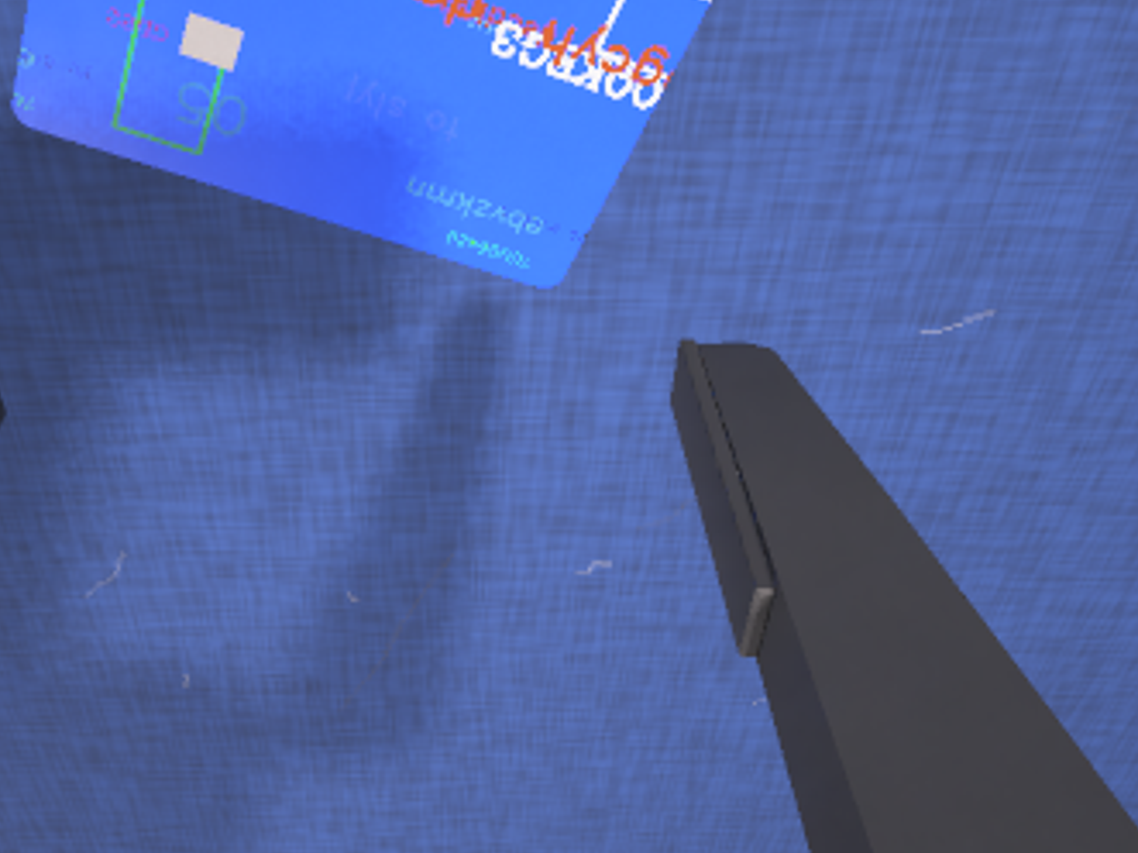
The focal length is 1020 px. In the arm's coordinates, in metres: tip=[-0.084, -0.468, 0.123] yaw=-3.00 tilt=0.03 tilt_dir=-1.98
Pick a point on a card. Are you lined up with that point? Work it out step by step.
Card: at (335, 18)
Going straight down, the gripper lands at: (368, 71)
Gap right in the image ≈ -0.005 m
Gap up in the image ≈ 0.008 m
Image right, in the arm's axes = (cos(yaw), sin(yaw)) = (cos(-3.00), sin(-3.00)) = (-0.990, -0.141)
Image up, in the arm's axes = (-sin(yaw), cos(yaw)) = (0.141, -0.990)
Move = gap right · image right + gap up · image up = -0.005 · (-0.990, -0.141) + 0.008 · (0.141, -0.990) = (0.006, -0.007) m
Target = tip + move = (-0.084, -0.468) + (0.006, -0.007) = (-0.078, -0.475) m
Distance to move = √(0.006² + (-0.007)²) = 0.009 m
Lined up (within 0.02 m)? 0.009 < 0.02, so yes
